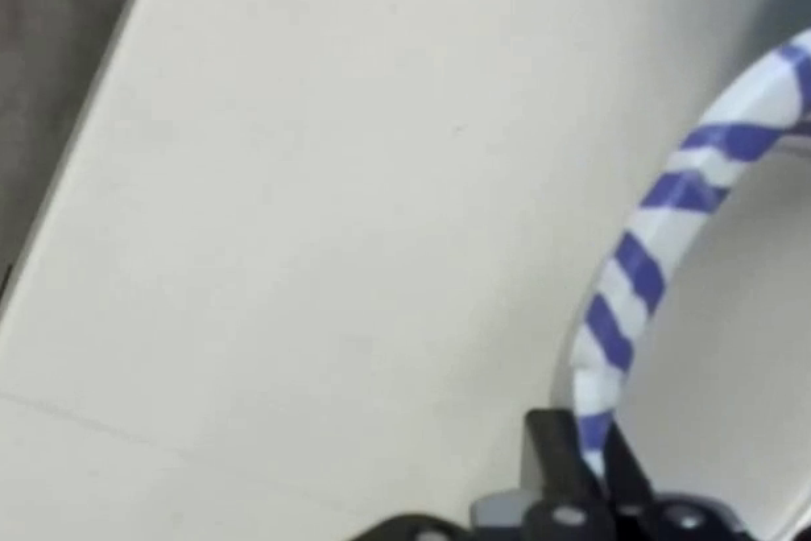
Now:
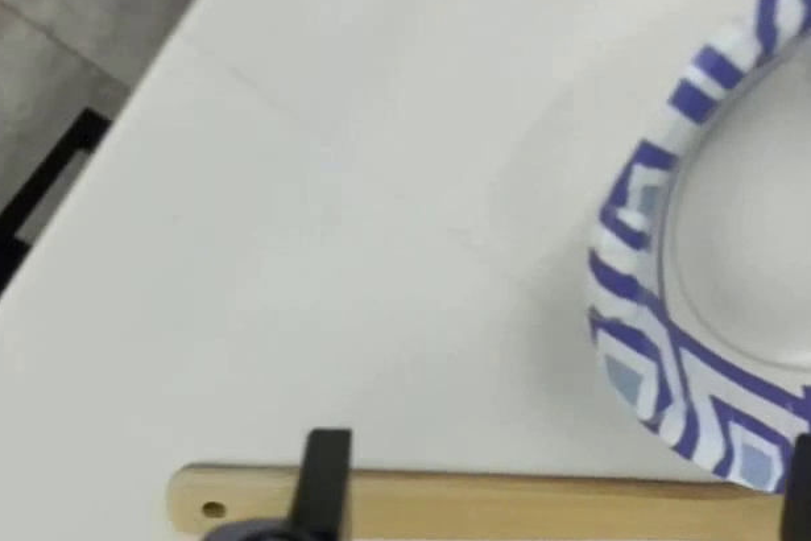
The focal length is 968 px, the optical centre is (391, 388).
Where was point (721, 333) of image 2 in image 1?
hidden
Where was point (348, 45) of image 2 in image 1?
[159, 352]
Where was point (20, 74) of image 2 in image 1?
out of view
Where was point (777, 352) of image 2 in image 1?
hidden
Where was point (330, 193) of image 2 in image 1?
[177, 487]
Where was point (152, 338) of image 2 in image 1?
out of view
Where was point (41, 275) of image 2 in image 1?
out of view
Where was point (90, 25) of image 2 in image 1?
out of view
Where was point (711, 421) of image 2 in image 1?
out of view
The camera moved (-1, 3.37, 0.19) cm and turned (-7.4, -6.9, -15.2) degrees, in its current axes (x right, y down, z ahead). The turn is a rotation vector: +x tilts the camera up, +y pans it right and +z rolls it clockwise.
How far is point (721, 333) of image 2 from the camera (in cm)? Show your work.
Match in image 1: hidden, so can't triangulate
Depth by eye ≈ 28.5 cm
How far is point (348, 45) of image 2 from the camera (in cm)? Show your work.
Match in image 1: (159, 352)
Lens distortion: small
With the camera's turn undone = (159, 352) rotated by (7.4, 6.9, 15.2) degrees = (309, 184)
Parallax in y = 184 - 45 = 139 px
Pixels from centre = 184 - 388 = -204 px
Depth = (focal length × move down - pixels from centre × move ahead) / parallax = (968 × 3.37 - (-204) × 0.19) / 139 = (3262.16 - (-38.76)) / 139 = 3300.92 / 139 = 23.7 cm
